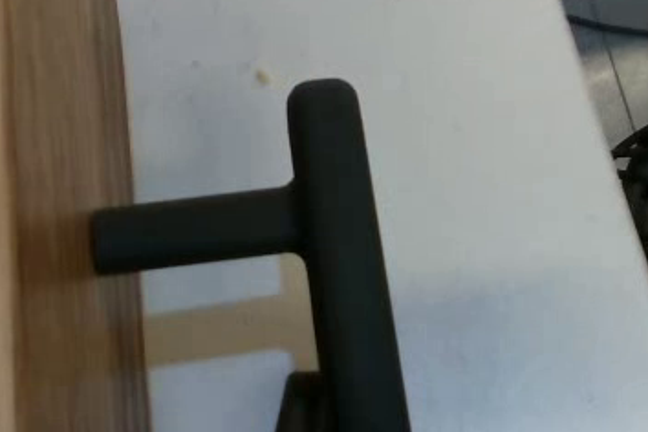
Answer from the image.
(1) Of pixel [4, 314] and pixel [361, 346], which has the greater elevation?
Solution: Pixel [4, 314].
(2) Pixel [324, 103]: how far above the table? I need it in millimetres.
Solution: 82 mm.
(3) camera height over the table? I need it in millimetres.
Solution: 265 mm.
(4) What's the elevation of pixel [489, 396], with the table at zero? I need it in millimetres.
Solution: 0 mm.
